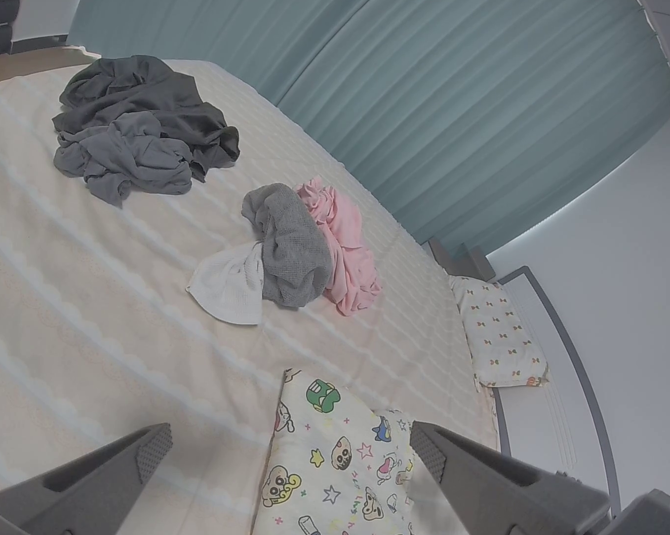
Operator: How far back from the lens is point (513, 240)?
Robot: 168.2cm
Operator: Check whether the distance from the camera to point (314, 388) exceeds 80cm. (yes/no)
Robot: no
Operator: How far into the scene is point (99, 160), counting from the camera?
Robot: 23.6cm
Operator: How much distance separates the camera from point (191, 196)?
Robot: 39.0cm
